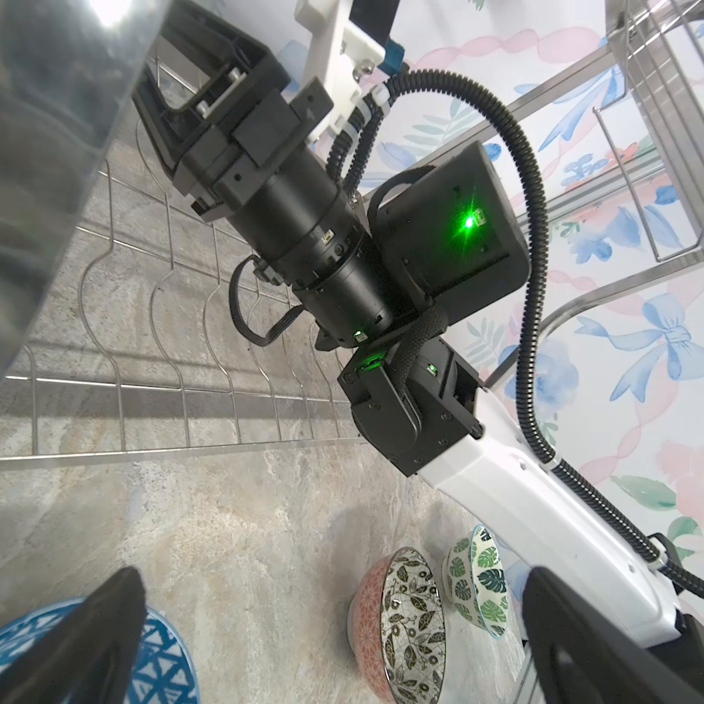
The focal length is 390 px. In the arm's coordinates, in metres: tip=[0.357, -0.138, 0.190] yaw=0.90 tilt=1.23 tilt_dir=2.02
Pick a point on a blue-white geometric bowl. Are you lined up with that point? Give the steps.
Blue-white geometric bowl: at (165, 680)
Spot straight below the gripper: (41, 608)
Gap right in the image ≈ 0.046 m
Gap up in the image ≈ -0.027 m
Image right, in the arm's axes = (cos(yaw), sin(yaw)) = (cos(0.90), sin(0.90)) = (0.622, 0.783)
Image up, in the arm's axes = (-sin(yaw), cos(yaw)) = (-0.783, 0.622)
Move = gap right × image right + gap up × image up = 0.046 × (0.622, 0.783) + (-0.027) × (-0.783, 0.622) = (0.050, 0.019) m
Target = tip + move = (0.357, -0.138) + (0.050, 0.019) = (0.407, -0.119) m
Distance to move = √(0.050² + 0.019²) = 0.053 m
Lined up (within 0.02 m)? 0.053 ≥ 0.02, so no
